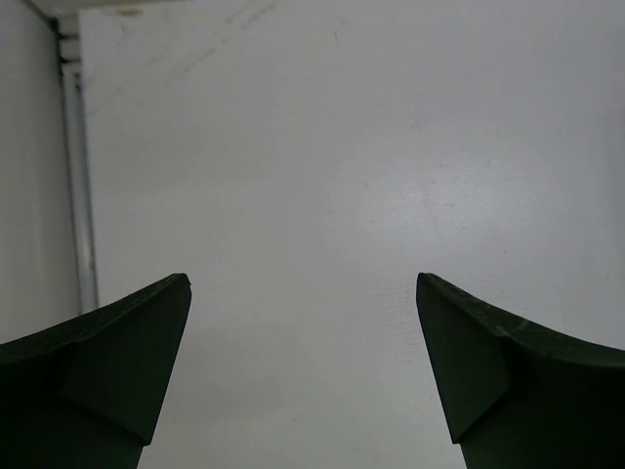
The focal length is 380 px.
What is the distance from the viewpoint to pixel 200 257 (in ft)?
1.36

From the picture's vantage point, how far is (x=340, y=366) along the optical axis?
0.41 metres

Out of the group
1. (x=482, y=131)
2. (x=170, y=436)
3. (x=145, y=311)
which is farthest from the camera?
(x=482, y=131)

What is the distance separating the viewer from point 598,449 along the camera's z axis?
59 millimetres

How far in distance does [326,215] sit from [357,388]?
0.19m

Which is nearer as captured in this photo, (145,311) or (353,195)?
(145,311)

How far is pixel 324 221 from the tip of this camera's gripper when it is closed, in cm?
27.1

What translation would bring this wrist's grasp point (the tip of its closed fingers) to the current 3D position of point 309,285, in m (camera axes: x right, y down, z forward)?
(-0.001, 0.033, 0.265)

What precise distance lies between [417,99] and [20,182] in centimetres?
43.3

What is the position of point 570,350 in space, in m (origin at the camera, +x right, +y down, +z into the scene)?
(0.049, 0.021, 0.073)

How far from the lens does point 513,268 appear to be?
16.62 inches

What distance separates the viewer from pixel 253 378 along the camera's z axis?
0.41 m

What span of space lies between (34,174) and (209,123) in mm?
195

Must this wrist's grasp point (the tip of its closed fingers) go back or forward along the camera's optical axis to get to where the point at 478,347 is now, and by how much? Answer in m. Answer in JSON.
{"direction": "back", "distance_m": 0.055}

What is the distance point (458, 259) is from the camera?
16.60 inches

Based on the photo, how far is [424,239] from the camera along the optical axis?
422 mm

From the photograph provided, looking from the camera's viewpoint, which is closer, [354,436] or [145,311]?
[145,311]

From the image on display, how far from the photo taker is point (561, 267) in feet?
1.39

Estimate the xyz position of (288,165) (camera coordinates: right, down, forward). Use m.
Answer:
(-0.029, -0.082, 0.421)

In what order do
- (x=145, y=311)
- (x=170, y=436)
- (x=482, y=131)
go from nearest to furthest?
(x=145, y=311)
(x=170, y=436)
(x=482, y=131)

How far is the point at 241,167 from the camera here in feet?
1.38

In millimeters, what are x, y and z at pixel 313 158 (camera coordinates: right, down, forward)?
(-2, -90, 423)

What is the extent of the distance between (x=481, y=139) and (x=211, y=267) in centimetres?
33.5

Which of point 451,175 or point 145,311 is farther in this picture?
point 451,175

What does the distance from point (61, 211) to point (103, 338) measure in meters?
0.42

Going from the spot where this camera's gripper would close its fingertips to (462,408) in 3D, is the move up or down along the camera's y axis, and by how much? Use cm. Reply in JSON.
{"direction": "down", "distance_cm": 3.0}

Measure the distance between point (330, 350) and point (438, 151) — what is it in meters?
0.25
